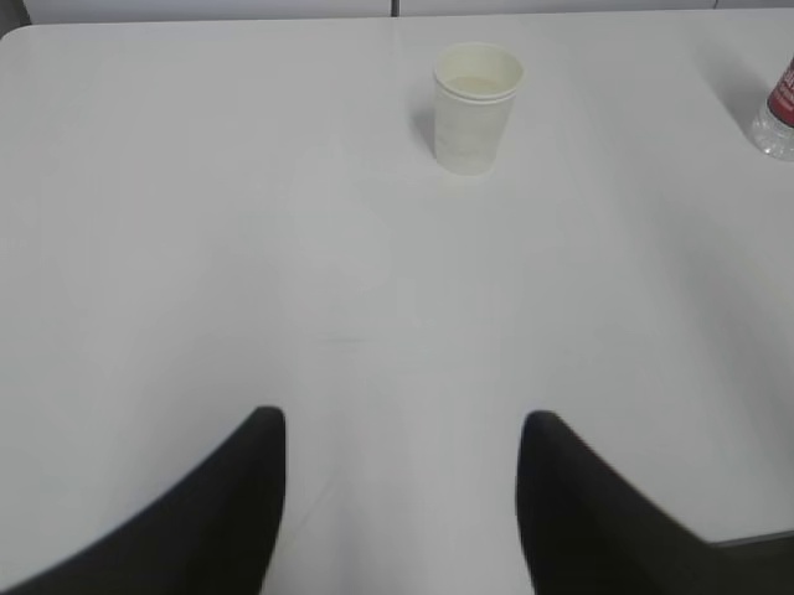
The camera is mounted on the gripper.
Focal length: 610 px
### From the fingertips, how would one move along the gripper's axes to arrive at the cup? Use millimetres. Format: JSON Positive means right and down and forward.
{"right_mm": 62, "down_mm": -47, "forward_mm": 428}

